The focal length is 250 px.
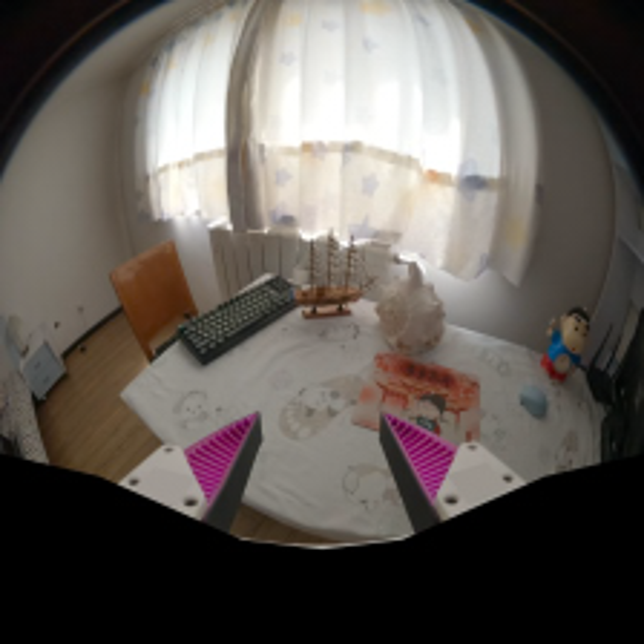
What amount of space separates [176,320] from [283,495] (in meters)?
0.957

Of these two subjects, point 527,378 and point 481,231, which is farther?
point 481,231

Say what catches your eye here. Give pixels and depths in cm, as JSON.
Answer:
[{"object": "wooden chair", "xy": [150, 294], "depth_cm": 85.1}, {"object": "model ship", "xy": [332, 280], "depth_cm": 60.7}, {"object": "round table", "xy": [303, 475], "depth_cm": 33.9}, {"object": "black keyboard", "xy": [240, 317], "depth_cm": 58.9}, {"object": "pinkish box", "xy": [426, 375], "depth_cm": 51.3}]

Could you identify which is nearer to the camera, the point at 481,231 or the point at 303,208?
the point at 481,231

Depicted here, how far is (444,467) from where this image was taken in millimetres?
84

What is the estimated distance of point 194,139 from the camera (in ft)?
2.462

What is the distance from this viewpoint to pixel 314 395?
0.467m

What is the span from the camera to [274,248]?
3.137ft

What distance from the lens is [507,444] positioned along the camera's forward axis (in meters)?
0.352

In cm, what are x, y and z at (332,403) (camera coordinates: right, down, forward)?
(1.8, 15.5, 45.3)

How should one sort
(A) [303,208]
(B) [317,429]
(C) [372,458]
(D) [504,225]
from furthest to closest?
(A) [303,208] → (D) [504,225] → (B) [317,429] → (C) [372,458]

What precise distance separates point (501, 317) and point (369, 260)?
56.6cm

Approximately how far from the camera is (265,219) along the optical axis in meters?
0.891

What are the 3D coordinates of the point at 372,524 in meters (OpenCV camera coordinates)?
(0.074, 0.301, 0.271)

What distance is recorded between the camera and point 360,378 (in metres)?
0.505

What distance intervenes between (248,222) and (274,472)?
2.689 feet

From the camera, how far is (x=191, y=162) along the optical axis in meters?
0.847

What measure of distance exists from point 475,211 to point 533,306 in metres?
0.471
